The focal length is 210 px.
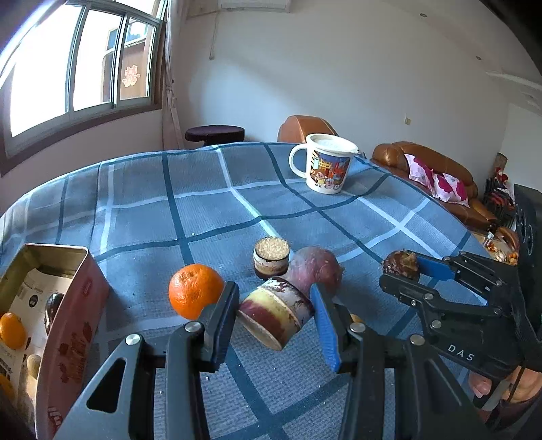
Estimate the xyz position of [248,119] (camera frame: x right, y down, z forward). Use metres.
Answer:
(-0.295, -1.346, 2.196)

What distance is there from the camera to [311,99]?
202.4 centimetres

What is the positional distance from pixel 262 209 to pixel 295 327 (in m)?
0.22

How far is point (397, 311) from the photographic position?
177mm

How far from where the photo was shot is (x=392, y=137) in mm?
2208

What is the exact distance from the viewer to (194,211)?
0.28 m

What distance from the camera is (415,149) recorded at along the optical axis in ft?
6.71

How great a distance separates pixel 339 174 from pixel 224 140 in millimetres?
1805

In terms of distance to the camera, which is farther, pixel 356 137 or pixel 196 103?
pixel 356 137

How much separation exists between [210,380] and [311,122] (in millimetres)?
1483

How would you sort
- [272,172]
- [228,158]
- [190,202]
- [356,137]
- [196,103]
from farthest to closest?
1. [356,137]
2. [196,103]
3. [272,172]
4. [228,158]
5. [190,202]

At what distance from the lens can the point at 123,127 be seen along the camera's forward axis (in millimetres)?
1238

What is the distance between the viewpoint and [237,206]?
0.30m

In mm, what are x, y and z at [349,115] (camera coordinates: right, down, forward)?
(927, -1423, 2105)

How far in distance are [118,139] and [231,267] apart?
1787 mm

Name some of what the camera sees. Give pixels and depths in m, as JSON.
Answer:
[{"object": "tablecloth", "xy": [210, 216], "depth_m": 0.275}]

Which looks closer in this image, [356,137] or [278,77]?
[278,77]

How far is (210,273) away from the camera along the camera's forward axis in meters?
0.16
